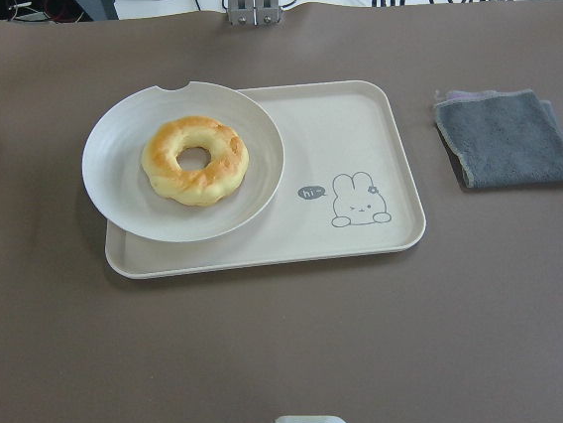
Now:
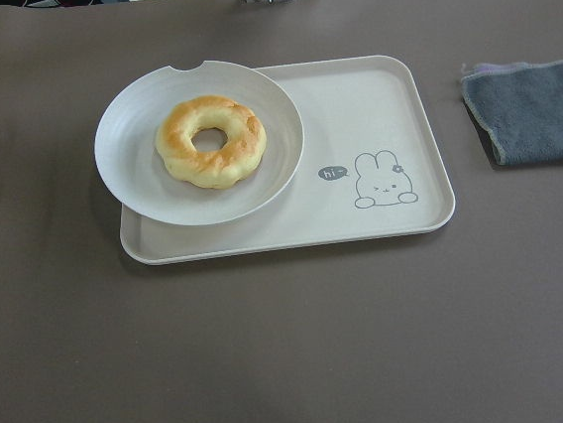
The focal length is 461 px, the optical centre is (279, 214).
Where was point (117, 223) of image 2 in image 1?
[102, 239]
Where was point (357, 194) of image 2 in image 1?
[334, 213]
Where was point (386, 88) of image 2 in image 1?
[363, 112]
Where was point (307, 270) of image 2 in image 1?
[286, 286]
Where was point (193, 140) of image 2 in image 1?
[178, 159]
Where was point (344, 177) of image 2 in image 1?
[322, 196]
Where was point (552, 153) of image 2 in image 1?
[517, 177]
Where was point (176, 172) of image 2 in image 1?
[161, 189]
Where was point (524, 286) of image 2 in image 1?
[489, 303]
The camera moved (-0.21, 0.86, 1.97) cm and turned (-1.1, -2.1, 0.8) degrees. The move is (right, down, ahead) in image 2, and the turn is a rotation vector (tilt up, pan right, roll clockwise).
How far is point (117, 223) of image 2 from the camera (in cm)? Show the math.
In image 1: (102, 239)
Lens distortion: small
Corrected for the turn = (102, 239) rotated by (1.1, 2.1, -0.8) degrees = (122, 232)
Parallax in y = 232 − 223 = 9 px, too small to triangulate
Depth by eye ≈ 43.7 cm
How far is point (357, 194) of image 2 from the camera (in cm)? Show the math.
In image 1: (334, 213)
Lens distortion: small
Corrected for the turn = (334, 213) rotated by (1.1, 2.1, -0.8) degrees = (351, 203)
Parallax in y = 203 − 194 = 9 px, too small to triangulate
Depth by eye ≈ 44.2 cm
